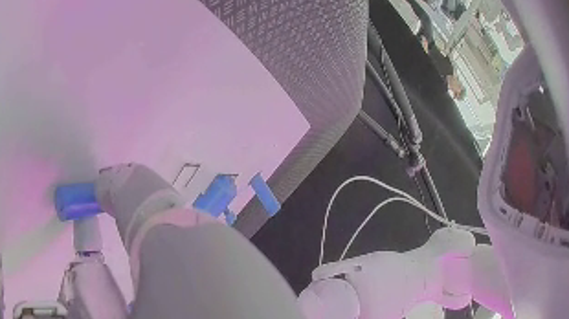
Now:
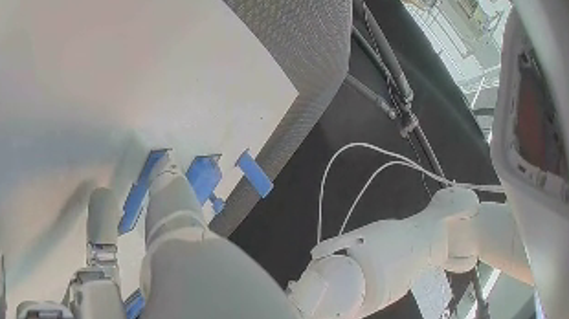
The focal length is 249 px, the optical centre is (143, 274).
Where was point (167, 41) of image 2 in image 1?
[206, 79]
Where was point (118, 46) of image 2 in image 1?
[171, 80]
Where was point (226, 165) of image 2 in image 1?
[241, 184]
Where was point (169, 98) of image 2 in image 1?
[201, 122]
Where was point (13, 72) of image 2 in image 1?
[100, 87]
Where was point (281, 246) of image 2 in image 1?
[284, 269]
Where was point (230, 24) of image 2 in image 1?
[254, 69]
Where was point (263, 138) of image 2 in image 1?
[274, 164]
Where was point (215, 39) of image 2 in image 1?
[241, 80]
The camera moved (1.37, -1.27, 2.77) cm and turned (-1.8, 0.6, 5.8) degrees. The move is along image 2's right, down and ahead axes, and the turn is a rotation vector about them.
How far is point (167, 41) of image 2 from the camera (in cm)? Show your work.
Same point in image 1: (206, 79)
Lens distortion: too large to triangulate
Depth by eye ≈ 8.7 cm
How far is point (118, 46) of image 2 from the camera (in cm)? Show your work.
Same point in image 1: (171, 80)
Lens distortion: too large to triangulate
Depth by eye ≈ 7.5 cm
